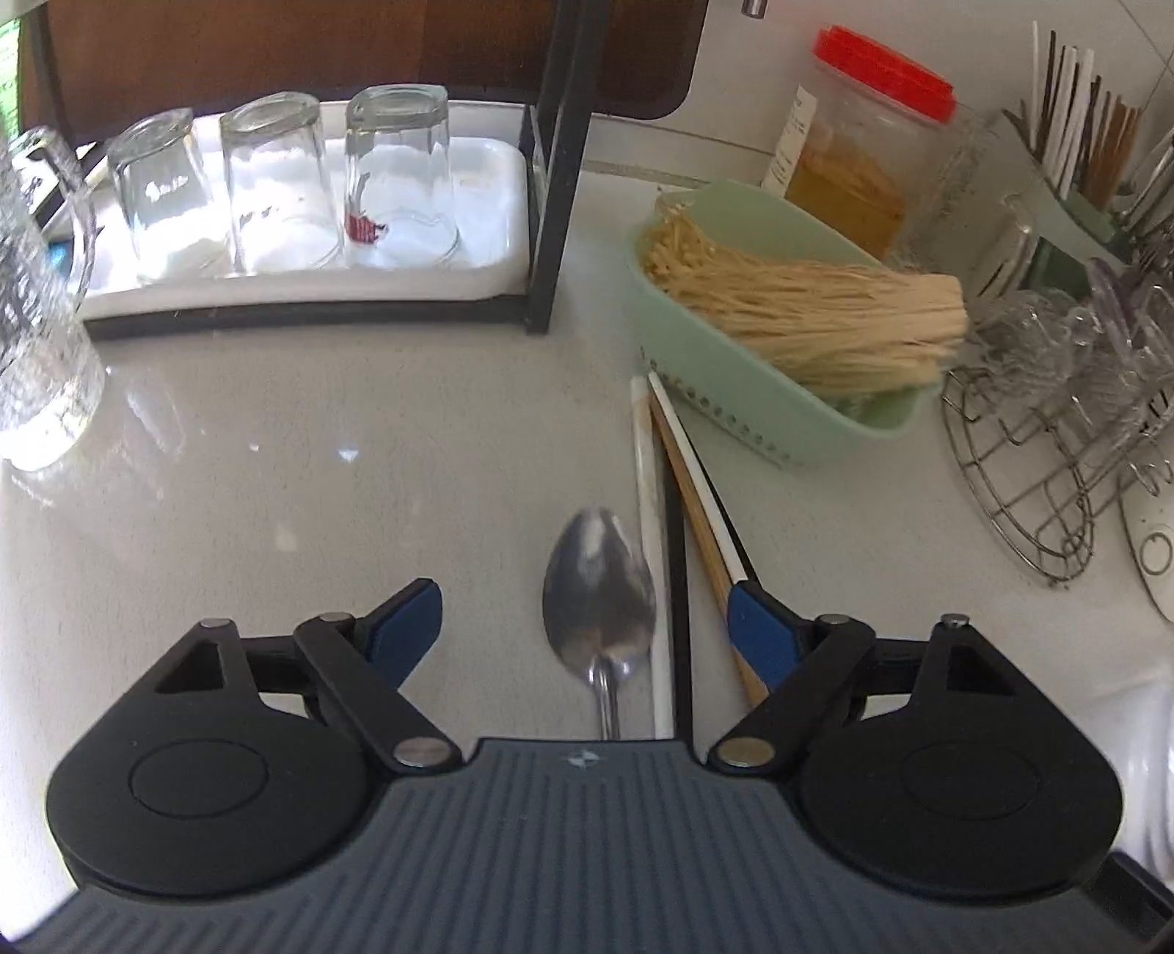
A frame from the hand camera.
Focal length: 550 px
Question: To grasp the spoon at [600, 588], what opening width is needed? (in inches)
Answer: 1.5 in

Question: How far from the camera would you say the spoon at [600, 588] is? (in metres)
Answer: Approximately 0.179 m.

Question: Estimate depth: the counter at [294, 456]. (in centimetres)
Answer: That's 19.9 cm.

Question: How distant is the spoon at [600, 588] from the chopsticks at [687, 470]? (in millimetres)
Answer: Around 70 mm.

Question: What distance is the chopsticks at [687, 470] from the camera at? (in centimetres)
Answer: About 22.5 cm.

